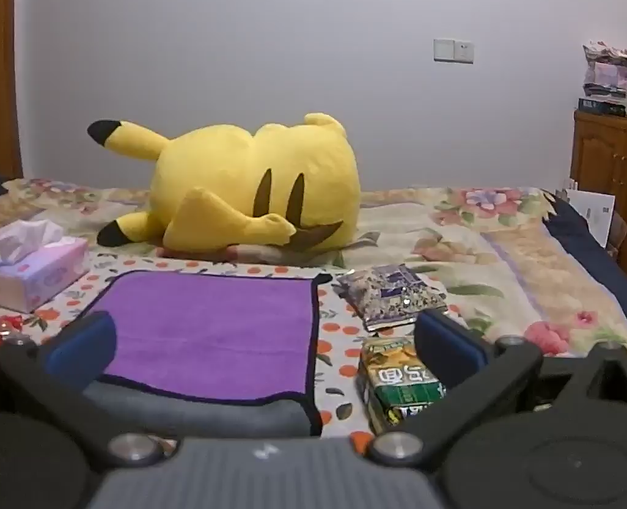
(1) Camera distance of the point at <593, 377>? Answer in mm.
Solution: 77 millimeters
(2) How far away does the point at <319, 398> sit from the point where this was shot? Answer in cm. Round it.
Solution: 42 centimeters
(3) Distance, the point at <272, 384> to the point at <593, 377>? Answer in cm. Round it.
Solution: 38 centimeters
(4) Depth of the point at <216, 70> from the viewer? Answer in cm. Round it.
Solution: 172 centimeters
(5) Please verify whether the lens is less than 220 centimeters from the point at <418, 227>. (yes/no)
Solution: yes
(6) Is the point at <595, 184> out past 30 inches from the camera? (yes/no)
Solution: yes
